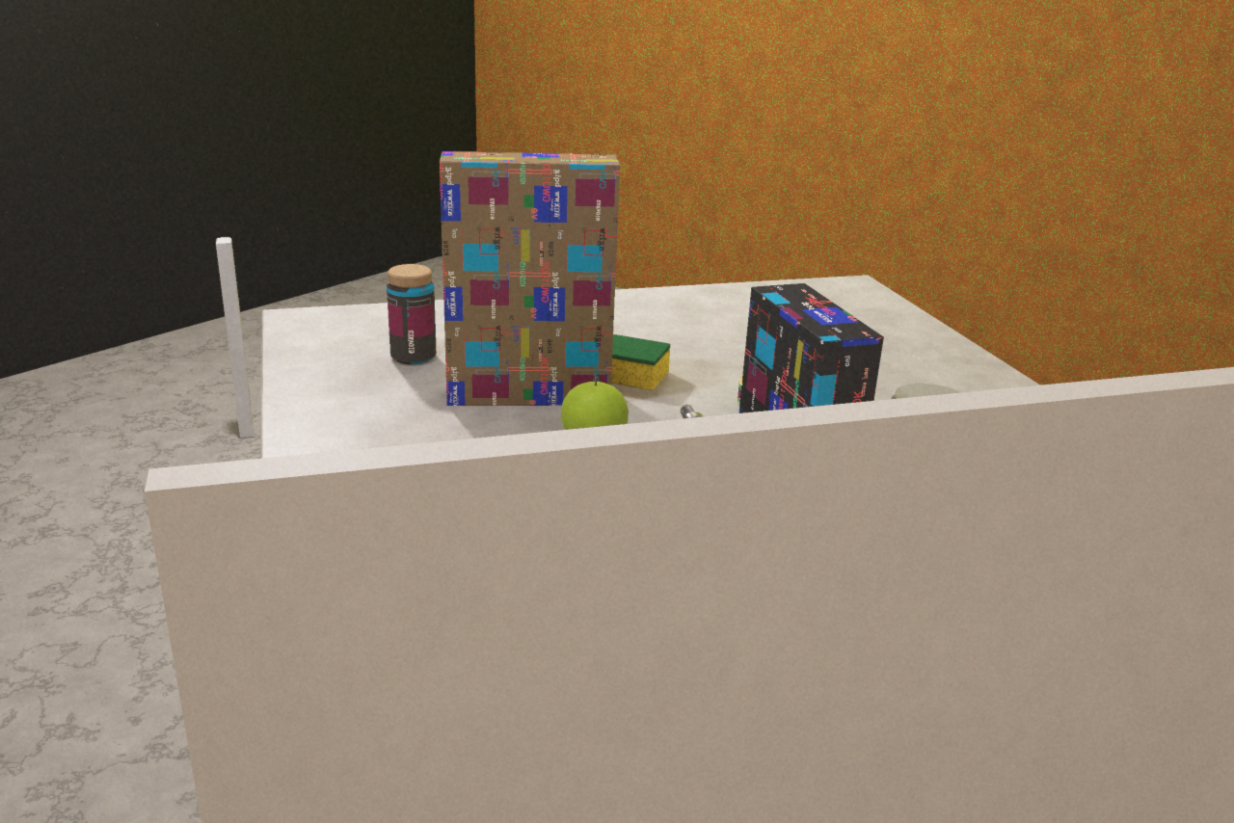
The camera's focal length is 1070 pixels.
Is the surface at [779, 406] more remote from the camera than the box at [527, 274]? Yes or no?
No.
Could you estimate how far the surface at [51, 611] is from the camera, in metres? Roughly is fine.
2.1 m.
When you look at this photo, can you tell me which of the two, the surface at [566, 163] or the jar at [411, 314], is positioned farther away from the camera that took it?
The jar at [411, 314].
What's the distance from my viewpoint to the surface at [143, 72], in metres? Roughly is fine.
3.2 m.
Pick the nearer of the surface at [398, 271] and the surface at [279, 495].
The surface at [279, 495].
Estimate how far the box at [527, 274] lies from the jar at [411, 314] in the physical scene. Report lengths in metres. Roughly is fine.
0.2 m.
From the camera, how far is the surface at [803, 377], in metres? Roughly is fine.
1.0 m.
